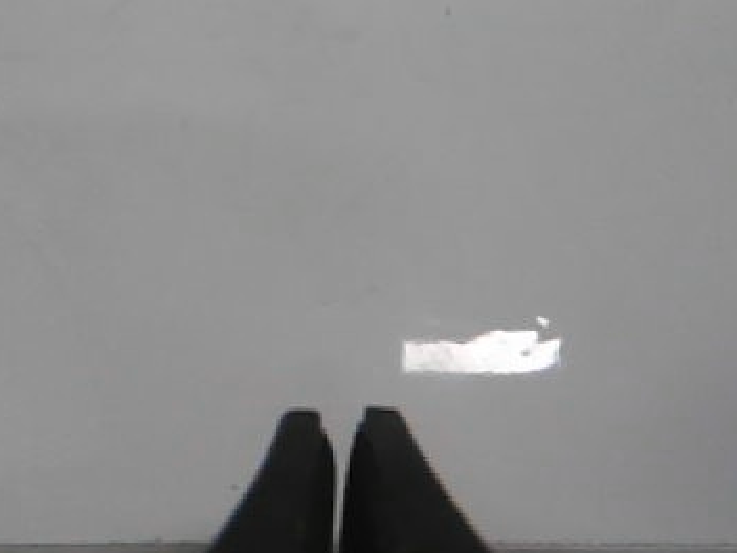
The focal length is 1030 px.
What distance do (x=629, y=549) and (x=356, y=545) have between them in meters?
0.086

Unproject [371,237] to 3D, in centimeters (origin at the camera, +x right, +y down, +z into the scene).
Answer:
(0.0, -0.6, 16.2)

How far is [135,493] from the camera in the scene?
0.530 ft

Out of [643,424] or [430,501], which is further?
[643,424]

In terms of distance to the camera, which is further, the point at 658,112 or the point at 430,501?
the point at 658,112

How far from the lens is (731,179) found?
0.163 meters

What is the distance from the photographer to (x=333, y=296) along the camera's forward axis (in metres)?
0.162

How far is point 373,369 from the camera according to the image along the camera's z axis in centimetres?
16.4

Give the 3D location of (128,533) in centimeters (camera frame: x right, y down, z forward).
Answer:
(-3.7, 3.9, 16.1)

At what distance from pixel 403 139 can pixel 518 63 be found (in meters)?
0.022

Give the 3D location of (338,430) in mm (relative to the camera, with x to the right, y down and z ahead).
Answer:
(-3, 16, 107)

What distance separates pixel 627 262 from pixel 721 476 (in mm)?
35

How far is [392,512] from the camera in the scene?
0.299 feet

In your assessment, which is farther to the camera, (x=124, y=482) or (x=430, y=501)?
(x=124, y=482)

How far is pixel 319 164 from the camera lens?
16.2 centimetres

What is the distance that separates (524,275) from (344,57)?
0.147 feet

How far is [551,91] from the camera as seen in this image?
0.163 m

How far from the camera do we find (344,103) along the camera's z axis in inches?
6.39

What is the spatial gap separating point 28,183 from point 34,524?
0.172ft

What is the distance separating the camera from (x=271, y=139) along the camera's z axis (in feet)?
0.531

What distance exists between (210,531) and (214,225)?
1.84 inches
